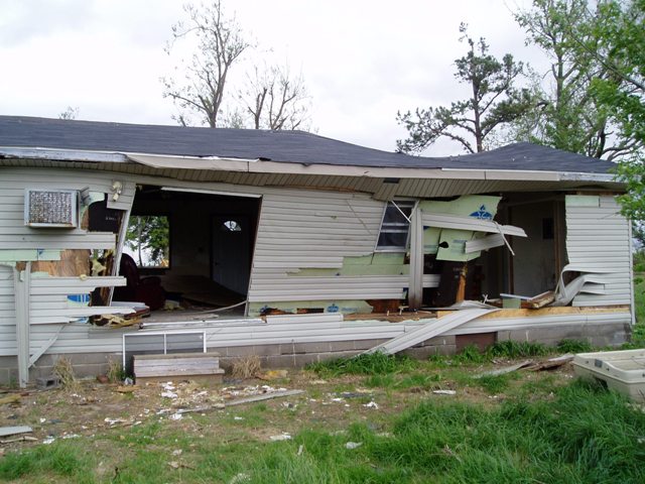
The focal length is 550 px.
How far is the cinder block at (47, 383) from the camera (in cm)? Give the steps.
Edge pixels: (35, 384), (60, 380)
True span ≈ 30.2 cm
Apparent span = √((60 − 35)² + (384 − 380)²) = 25 px
Distance = focal length × true span ÷ apparent span = 550 × 30.2 ÷ 25 = 664.4 cm
